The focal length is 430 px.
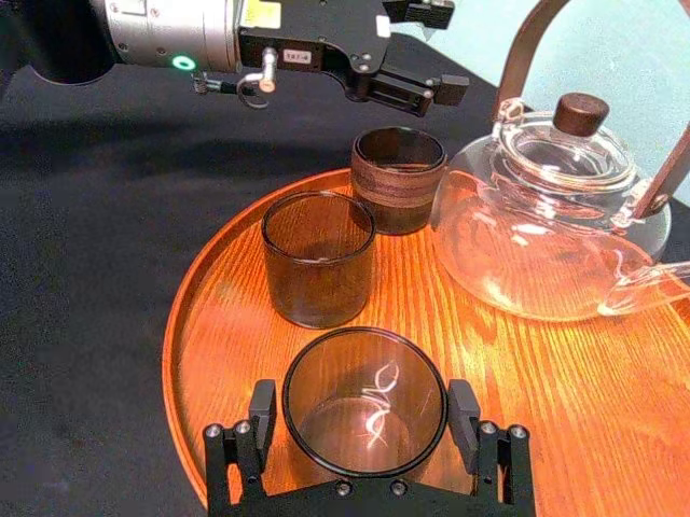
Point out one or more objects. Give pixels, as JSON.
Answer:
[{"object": "glass", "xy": [364, 405]}]

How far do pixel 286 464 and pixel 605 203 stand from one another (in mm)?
209

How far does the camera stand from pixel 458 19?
0.617 m

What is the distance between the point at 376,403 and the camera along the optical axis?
0.669ft

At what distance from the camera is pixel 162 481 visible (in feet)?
0.652

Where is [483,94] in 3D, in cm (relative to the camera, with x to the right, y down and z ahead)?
(17.7, -22.3, 54.9)

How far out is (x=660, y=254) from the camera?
0.233 metres

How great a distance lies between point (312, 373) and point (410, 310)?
0.106 metres

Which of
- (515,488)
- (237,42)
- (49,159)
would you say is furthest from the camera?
(49,159)

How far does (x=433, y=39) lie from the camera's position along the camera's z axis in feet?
2.248

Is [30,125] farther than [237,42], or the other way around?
[30,125]

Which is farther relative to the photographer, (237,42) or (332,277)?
(237,42)

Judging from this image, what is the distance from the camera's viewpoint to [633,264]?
0.750 feet

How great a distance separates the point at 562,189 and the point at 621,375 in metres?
0.115

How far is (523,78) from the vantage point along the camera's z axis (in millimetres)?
274

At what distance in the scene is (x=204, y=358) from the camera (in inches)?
9.57

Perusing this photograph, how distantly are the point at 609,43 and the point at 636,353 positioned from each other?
0.331 meters

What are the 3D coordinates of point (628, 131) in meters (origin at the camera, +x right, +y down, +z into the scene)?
(0.282, -0.134, 0.422)
